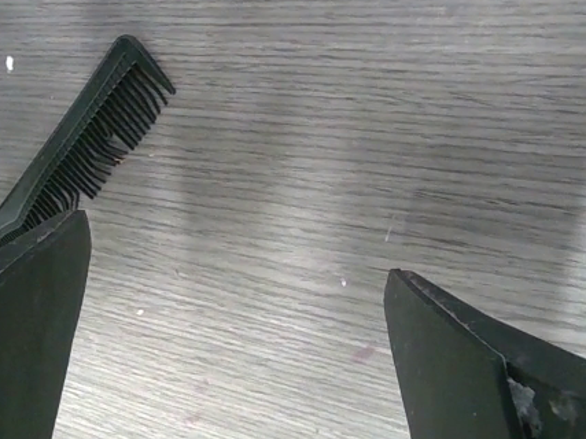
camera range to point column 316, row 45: 6 inches
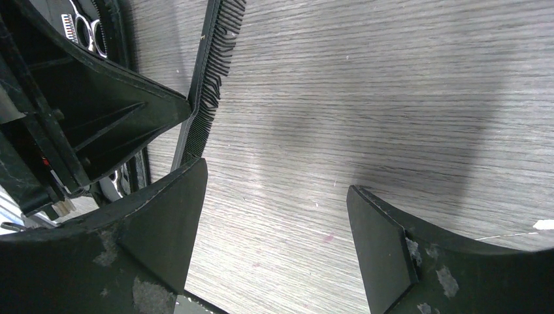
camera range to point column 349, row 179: 6 inches
